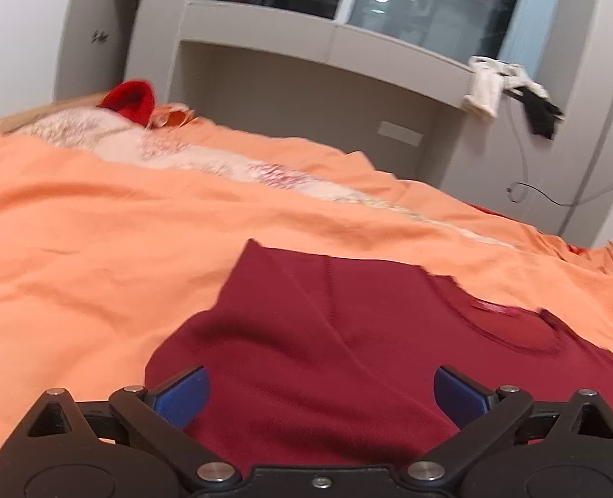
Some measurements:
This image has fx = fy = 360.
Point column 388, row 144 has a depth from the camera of 2046 mm.
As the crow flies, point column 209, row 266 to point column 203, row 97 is 1958 mm.
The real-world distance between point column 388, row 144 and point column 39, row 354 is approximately 2103 mm.
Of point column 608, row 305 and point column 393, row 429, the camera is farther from point column 608, row 305.
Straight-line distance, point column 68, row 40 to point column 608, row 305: 2136 mm.
